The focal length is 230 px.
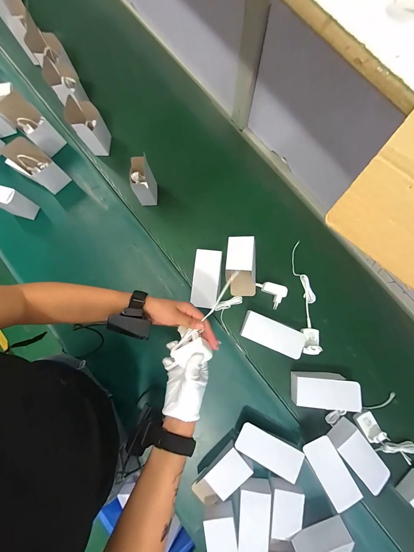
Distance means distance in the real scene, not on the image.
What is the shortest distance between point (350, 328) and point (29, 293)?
2.252 feet

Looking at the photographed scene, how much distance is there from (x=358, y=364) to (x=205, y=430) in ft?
1.352

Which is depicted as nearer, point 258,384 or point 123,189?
point 258,384

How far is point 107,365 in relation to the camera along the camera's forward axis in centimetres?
56.3

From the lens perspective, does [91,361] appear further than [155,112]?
No

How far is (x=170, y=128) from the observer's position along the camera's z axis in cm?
91.2

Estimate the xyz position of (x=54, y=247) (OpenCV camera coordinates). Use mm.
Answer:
(-448, -84, 674)

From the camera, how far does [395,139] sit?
6.56 inches

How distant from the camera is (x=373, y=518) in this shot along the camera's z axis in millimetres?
517

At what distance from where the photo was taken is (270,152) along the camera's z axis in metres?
0.665

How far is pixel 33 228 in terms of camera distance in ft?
2.156

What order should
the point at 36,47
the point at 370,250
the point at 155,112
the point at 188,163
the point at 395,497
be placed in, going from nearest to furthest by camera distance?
the point at 370,250, the point at 395,497, the point at 36,47, the point at 155,112, the point at 188,163

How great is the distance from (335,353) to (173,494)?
463 millimetres

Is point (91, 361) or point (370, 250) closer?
point (370, 250)

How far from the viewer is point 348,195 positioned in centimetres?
16.8

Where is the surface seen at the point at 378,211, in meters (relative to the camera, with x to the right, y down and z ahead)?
(0.123, -0.046, 0.164)

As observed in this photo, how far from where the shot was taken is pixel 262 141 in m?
0.674

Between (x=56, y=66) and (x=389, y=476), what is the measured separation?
1.312m

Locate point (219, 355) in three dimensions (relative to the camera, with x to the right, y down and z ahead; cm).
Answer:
(3.2, 20.3, 58.3)

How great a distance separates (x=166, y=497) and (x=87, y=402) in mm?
200

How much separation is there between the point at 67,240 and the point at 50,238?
4.6 centimetres

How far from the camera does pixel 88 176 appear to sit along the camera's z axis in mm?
669

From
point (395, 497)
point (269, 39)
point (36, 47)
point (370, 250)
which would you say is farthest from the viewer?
point (36, 47)
